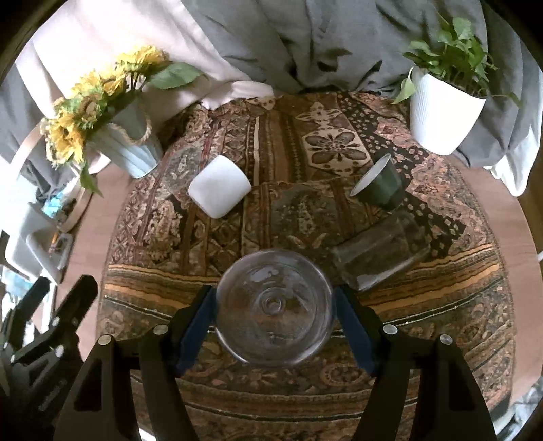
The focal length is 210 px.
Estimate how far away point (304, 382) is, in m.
0.173
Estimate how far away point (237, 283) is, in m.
0.101
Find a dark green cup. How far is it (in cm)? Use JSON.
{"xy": [379, 187], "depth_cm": 21.2}
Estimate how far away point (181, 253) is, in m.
0.271
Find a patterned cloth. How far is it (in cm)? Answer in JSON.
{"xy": [302, 150], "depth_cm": 32.6}
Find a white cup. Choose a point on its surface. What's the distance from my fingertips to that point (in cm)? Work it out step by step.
Where the fingertips would meet: at (276, 290), depth ≈ 12.9 cm
White cup: at (221, 184), depth ≈ 24.9 cm
Ahead = object depth − fingertip depth = 24.9 − 12.9 = 12.0 cm
Right of the fingertips ≈ -6.7 cm
Down from the fingertips ≈ -9.7 cm
Distance = √(ahead² + right² + down²) = √(12.0² + (-6.7)² + (-9.7)²) = 16.8 cm
